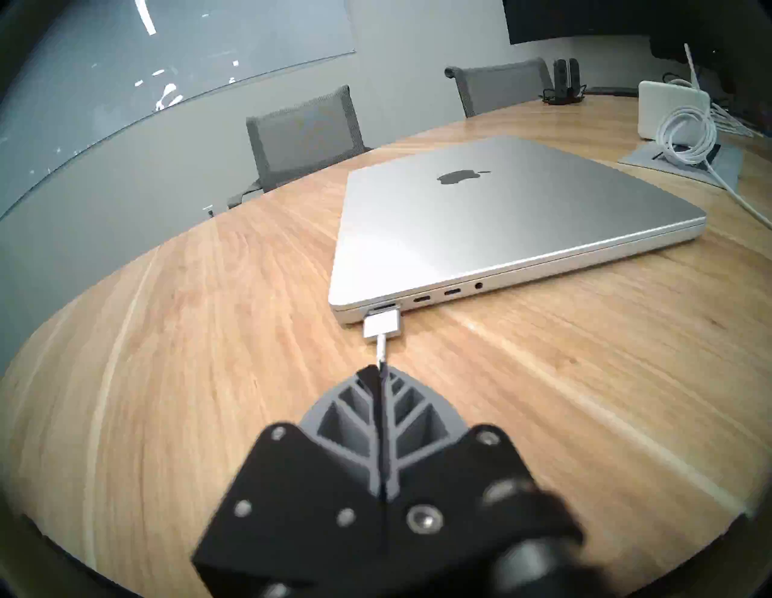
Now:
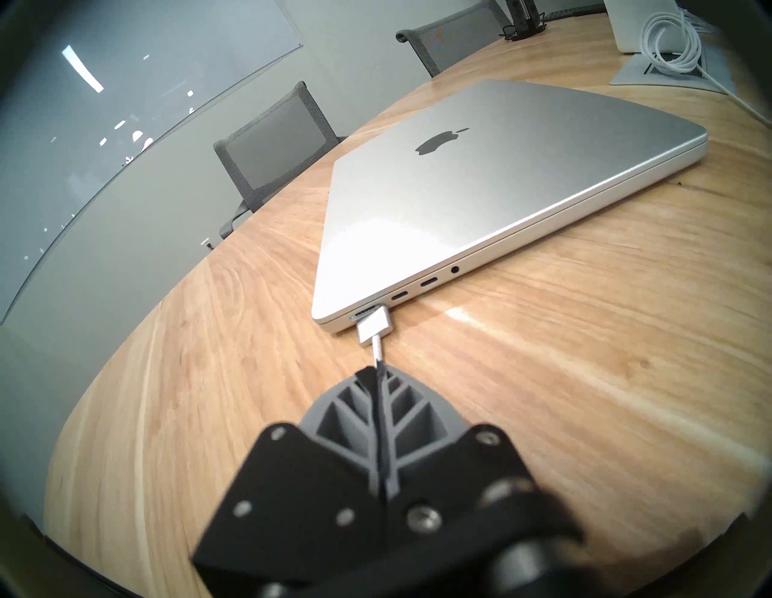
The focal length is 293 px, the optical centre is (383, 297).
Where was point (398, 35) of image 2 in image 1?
[447, 70]
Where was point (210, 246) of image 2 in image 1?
[212, 213]
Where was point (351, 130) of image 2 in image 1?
[380, 144]
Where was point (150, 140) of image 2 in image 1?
[180, 97]
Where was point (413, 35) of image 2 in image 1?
[461, 73]
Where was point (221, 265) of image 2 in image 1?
[229, 227]
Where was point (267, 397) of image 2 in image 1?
[256, 336]
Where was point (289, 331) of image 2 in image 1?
[288, 290]
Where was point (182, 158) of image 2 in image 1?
[211, 122]
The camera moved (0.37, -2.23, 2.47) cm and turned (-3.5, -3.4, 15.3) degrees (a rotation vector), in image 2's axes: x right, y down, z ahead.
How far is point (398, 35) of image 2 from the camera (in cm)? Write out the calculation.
Same point in image 1: (447, 70)
Lens distortion: too large to triangulate
Estimated depth ≈ 72.0 cm
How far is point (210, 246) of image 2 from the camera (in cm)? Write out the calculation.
Same point in image 1: (212, 213)
Lens distortion: too large to triangulate
Estimated depth ≈ 199.1 cm
